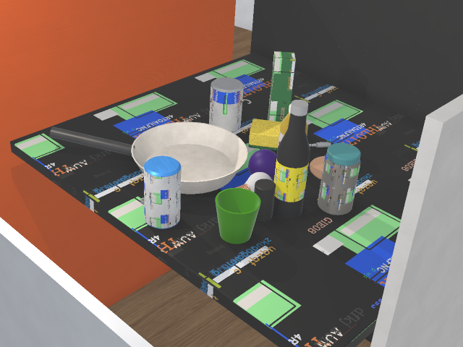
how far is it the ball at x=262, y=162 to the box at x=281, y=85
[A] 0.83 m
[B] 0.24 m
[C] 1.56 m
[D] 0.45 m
B
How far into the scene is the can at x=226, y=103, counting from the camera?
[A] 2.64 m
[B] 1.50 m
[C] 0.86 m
B
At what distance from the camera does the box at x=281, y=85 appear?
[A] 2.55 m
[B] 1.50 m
B
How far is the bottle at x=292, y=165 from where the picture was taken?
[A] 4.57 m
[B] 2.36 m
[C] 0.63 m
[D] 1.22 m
D
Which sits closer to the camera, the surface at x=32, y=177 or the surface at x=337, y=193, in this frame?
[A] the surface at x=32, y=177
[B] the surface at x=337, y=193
B
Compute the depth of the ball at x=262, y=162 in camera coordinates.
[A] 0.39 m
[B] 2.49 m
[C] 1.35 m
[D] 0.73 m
C
